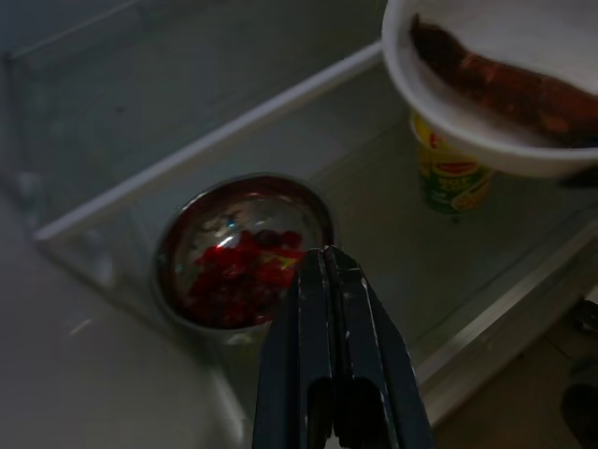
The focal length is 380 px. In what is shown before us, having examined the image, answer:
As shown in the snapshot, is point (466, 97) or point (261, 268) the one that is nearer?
point (466, 97)

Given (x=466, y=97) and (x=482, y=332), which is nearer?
(x=466, y=97)

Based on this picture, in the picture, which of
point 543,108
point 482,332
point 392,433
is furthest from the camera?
point 482,332

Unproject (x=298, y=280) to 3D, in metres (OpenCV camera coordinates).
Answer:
(-0.001, 0.013, 0.086)

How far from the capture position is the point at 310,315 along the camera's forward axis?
7.6cm

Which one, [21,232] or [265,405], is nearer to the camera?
[265,405]

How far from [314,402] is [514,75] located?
0.181 metres

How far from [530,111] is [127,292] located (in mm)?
278

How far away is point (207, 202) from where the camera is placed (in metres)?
0.410

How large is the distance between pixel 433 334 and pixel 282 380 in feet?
1.137

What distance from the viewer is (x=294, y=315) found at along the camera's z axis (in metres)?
0.079

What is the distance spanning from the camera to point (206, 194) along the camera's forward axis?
40.9 cm

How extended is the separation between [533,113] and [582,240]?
27.9cm

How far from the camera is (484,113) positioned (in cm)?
18.8

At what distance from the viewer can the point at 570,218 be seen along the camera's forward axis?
418 mm

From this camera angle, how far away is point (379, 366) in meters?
0.067

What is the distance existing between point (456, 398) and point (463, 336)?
8.7 cm

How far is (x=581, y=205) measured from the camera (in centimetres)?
42.4

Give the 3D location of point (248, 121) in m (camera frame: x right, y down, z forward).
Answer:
(-0.030, -0.057, 0.213)

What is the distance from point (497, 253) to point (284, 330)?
1.298 ft

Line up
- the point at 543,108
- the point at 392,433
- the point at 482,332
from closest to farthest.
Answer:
1. the point at 392,433
2. the point at 543,108
3. the point at 482,332

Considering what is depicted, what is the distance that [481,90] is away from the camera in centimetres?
18.6

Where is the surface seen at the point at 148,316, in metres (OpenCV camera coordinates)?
(-0.120, 0.072, 0.295)
